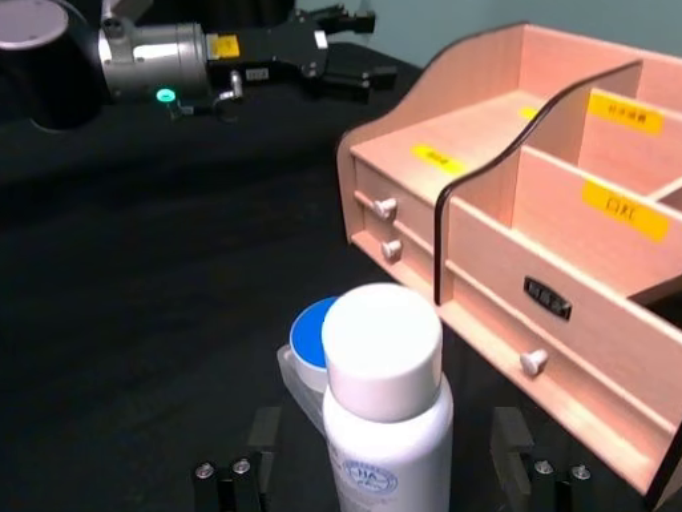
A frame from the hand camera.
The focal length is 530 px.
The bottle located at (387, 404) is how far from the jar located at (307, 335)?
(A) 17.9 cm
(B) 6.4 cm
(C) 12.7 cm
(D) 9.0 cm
C
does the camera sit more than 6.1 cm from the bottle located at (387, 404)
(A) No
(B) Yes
B
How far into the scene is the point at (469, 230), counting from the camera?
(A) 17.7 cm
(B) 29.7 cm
B
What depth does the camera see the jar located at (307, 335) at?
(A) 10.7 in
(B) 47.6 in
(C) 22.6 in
A
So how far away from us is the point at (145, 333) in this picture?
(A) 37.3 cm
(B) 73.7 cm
A
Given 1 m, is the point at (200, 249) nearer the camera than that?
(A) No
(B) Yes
B
